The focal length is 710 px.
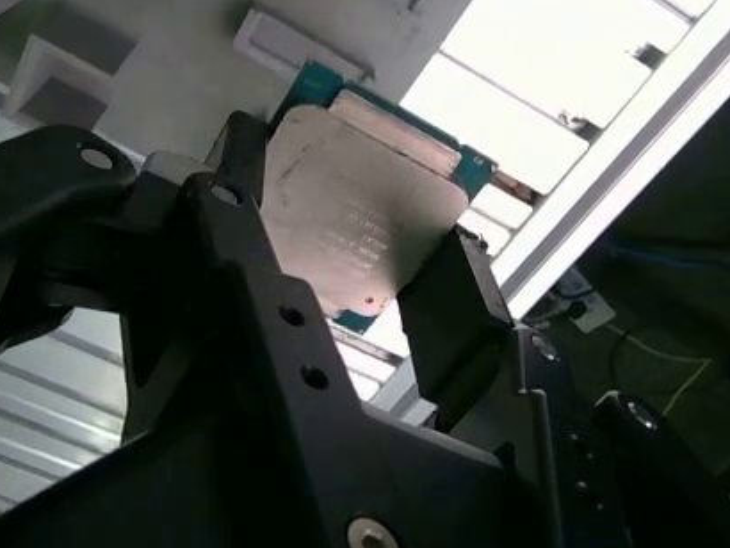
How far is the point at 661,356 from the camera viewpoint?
1492 millimetres

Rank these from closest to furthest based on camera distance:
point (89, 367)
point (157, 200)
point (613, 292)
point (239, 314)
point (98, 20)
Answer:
point (239, 314) → point (157, 200) → point (98, 20) → point (89, 367) → point (613, 292)

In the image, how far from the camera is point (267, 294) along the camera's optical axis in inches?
3.54

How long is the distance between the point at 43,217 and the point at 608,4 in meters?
0.267

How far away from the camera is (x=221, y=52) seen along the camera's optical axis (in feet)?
0.936

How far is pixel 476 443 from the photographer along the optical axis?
0.113 meters

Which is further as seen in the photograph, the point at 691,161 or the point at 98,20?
the point at 691,161

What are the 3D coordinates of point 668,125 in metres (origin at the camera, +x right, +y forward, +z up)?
(0.134, 0.321, 0.066)

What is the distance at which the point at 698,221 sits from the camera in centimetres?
130.0

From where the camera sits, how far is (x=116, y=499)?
0.065 meters

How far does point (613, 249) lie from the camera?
4.264 feet

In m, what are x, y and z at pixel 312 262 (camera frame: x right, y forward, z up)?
(-0.012, 0.156, 0.003)

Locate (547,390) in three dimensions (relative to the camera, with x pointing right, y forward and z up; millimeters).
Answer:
(27, 111, -18)

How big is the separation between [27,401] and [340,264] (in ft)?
1.072

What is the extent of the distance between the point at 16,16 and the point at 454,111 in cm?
19.0

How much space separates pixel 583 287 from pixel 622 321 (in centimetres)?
13.2

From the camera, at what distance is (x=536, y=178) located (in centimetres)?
33.5

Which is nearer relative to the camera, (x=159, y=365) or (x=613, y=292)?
(x=159, y=365)

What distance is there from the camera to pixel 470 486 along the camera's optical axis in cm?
9.1

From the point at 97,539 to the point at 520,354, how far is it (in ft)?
0.253

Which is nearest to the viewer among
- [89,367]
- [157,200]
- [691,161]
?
[157,200]

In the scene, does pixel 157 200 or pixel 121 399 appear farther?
pixel 121 399

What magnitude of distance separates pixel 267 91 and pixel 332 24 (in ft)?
0.131
